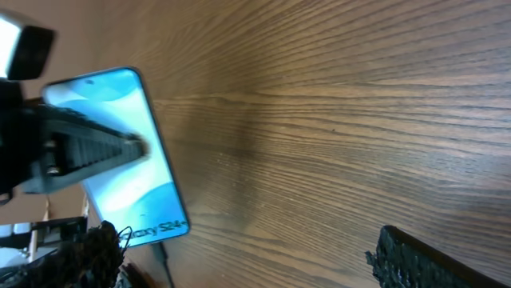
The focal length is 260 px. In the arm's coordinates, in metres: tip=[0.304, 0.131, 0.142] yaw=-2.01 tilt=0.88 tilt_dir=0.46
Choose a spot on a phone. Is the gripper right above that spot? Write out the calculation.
Phone: pixel (133, 191)
Going straight down, the gripper lands at: (387, 197)
Error right in the picture ≈ -0.162 m
Error up in the picture ≈ 0.001 m
Picture right, in the arm's axes = (cos(yaw), sin(yaw)) = (cos(-2.01), sin(-2.01)) = (-0.425, -0.905)
Picture up, in the arm's axes = (-sin(yaw), cos(yaw)) = (0.905, -0.425)
Move = error right × picture right + error up × picture up = -0.162 × (-0.425, -0.905) + 0.001 × (0.905, -0.425) = (0.070, 0.146) m
Target = tip + move = (0.304, 0.131) + (0.070, 0.146) = (0.374, 0.277) m
Distance to move = √(0.070² + 0.146²) = 0.162 m
Lined up (within 0.02 m)? 0.162 ≥ 0.02, so no
